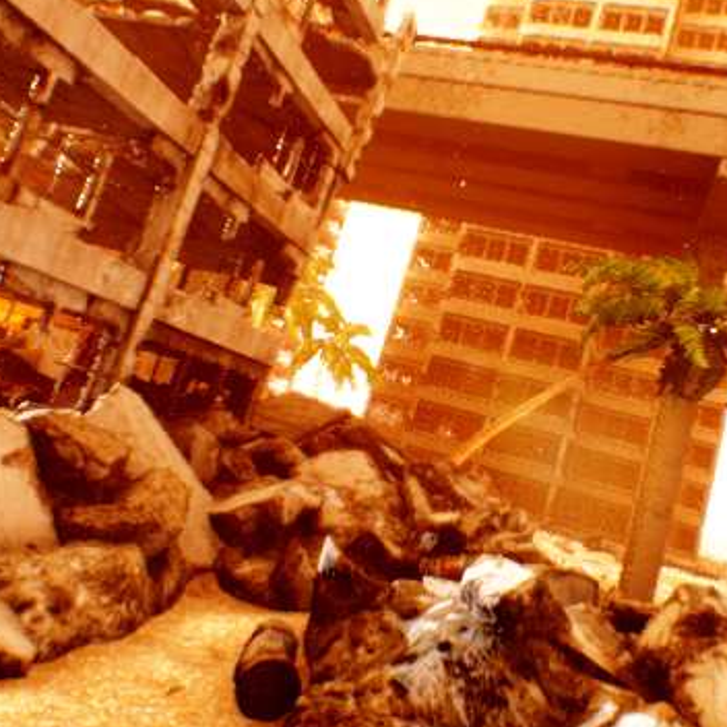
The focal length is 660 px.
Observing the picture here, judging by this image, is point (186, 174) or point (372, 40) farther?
point (372, 40)

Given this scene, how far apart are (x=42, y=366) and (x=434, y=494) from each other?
17604 millimetres

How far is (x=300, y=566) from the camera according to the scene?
28.9ft

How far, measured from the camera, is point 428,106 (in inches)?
1071

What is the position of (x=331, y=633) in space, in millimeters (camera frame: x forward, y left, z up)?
(7047, 285, -2800)

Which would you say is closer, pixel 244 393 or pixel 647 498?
pixel 244 393

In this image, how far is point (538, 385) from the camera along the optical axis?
133ft

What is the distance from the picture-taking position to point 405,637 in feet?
21.9

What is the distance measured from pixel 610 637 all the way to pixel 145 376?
95.4 ft

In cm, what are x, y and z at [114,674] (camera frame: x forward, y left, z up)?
(592, 203, -259)

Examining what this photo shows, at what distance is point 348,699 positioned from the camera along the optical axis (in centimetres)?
587

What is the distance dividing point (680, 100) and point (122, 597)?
2494 centimetres

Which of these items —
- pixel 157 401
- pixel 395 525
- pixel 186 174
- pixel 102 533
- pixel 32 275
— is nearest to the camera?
pixel 102 533

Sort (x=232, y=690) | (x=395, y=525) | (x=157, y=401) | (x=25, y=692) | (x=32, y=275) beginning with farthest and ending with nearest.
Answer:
(x=157, y=401)
(x=395, y=525)
(x=32, y=275)
(x=232, y=690)
(x=25, y=692)

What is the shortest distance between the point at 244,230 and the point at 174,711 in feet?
43.4

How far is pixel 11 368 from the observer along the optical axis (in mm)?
16643

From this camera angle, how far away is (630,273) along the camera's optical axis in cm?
1786

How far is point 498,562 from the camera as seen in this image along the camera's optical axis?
20.9 ft

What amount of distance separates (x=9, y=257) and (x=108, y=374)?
2939mm

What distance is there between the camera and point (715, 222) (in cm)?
2495

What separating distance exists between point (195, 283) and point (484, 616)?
30.1 meters

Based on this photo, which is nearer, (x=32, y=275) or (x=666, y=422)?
(x=32, y=275)

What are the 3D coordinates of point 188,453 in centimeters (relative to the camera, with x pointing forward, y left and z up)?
(1182, 288, -152)
